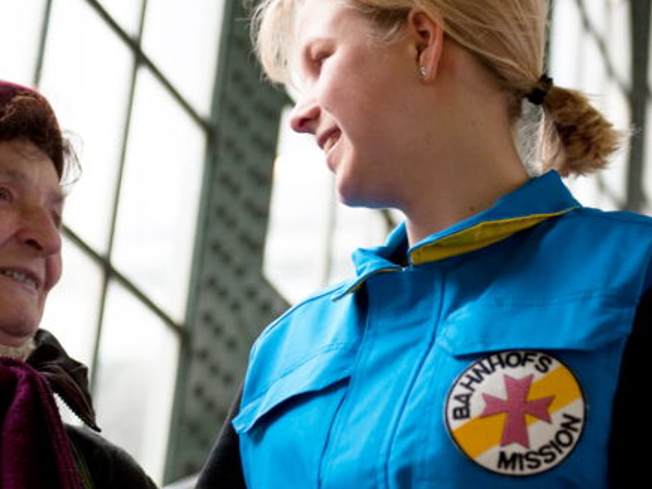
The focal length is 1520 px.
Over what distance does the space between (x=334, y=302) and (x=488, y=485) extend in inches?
14.5

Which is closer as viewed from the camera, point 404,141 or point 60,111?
point 404,141

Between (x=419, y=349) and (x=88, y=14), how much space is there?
7.40 feet

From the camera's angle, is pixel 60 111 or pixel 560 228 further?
pixel 60 111

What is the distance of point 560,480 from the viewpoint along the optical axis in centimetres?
131

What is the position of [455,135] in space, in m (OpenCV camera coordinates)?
(0.13, -0.11, 1.59)

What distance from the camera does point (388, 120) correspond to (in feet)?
5.16

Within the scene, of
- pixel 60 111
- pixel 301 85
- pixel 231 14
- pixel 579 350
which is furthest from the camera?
pixel 231 14

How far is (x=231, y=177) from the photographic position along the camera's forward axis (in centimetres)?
414

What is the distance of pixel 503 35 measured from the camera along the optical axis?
161cm

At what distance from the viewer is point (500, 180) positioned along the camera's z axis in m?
1.59

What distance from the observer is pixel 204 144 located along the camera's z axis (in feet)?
13.4

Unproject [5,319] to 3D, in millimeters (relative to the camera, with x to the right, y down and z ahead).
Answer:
(-437, 102, 2051)

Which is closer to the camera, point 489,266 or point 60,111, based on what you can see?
point 489,266

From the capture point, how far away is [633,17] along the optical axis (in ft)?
26.6

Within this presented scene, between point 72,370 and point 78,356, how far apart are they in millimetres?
1264

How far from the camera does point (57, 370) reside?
206 cm

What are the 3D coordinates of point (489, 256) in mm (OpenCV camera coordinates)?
(160, 12, 1508)

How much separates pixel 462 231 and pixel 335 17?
0.95ft

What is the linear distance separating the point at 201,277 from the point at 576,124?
7.86ft

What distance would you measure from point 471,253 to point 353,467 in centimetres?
25

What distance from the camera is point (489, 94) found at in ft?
5.33

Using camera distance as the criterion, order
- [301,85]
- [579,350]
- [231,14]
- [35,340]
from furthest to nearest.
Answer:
[231,14], [35,340], [301,85], [579,350]
